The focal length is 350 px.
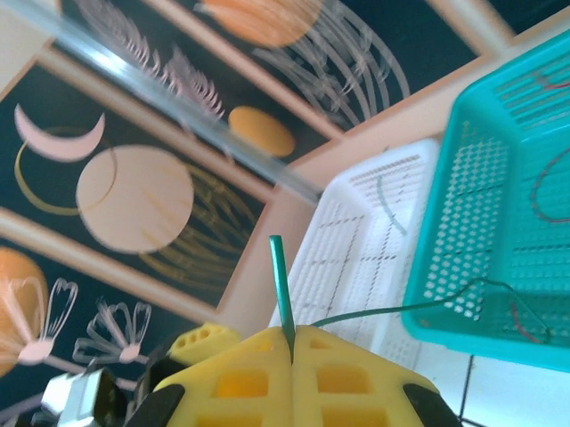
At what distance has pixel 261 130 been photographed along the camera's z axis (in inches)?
33.66

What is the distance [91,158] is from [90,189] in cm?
7.1

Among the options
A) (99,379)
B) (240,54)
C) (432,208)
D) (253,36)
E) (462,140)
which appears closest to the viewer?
(99,379)

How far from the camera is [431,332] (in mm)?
329

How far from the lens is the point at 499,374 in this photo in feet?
1.186

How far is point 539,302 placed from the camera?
36.1 cm

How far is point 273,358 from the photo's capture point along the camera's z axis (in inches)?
2.88

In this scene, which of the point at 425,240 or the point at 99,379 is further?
the point at 425,240

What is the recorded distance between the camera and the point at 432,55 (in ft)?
1.649

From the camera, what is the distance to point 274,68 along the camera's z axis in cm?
65.3

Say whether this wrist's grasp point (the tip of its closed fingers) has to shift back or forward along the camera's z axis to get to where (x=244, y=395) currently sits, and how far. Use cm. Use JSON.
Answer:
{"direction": "back", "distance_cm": 2.1}

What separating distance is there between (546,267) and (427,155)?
0.669 feet

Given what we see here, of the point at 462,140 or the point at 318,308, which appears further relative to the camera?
the point at 318,308

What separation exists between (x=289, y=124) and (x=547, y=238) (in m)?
0.542

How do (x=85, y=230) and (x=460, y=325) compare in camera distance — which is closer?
(x=460, y=325)

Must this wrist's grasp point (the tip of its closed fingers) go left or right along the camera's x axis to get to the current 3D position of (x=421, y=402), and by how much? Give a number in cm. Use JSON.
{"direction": "right", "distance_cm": 2.0}

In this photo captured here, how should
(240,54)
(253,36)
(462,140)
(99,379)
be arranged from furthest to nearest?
(240,54) → (253,36) → (462,140) → (99,379)

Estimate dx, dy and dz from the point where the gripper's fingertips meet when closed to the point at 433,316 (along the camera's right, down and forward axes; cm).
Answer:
(15.6, 7.1, 27.9)

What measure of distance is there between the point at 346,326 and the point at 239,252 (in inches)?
15.47

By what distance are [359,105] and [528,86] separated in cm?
27.9

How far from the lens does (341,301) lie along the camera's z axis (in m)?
0.637

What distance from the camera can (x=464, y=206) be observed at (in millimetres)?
428

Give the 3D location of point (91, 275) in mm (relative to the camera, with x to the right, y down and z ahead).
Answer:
(-412, 124, 745)

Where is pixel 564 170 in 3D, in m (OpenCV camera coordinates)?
(0.330, -0.055, 0.411)

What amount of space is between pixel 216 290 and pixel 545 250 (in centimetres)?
67.5

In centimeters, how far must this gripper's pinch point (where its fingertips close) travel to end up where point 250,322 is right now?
83.2

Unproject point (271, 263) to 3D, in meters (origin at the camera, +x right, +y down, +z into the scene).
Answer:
(-0.036, 0.124, 0.940)
